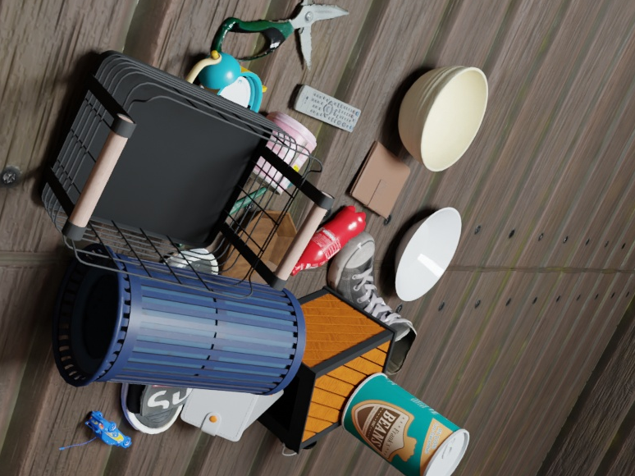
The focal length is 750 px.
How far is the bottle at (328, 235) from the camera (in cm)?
105.5
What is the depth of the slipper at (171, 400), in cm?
92.0
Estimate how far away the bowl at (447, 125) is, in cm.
106.7
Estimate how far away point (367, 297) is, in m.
1.105
